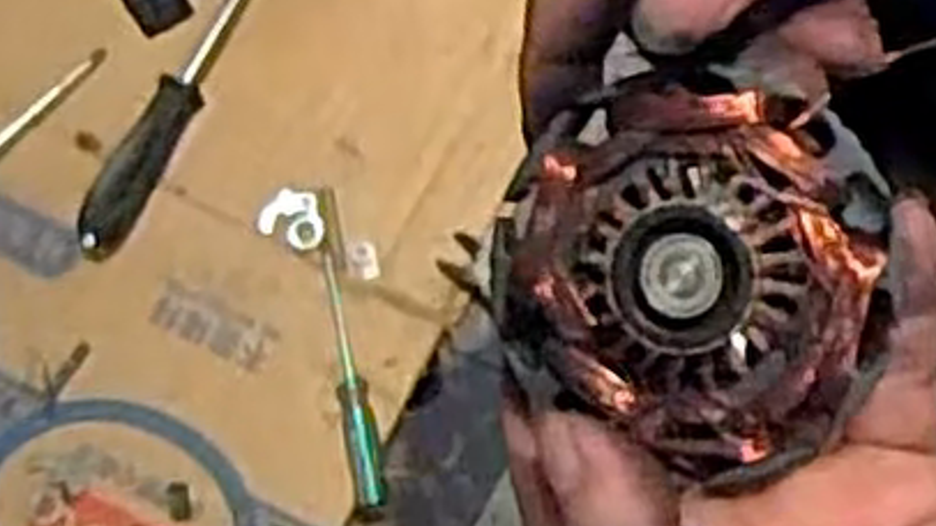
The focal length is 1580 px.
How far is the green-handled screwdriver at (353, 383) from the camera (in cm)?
67.1
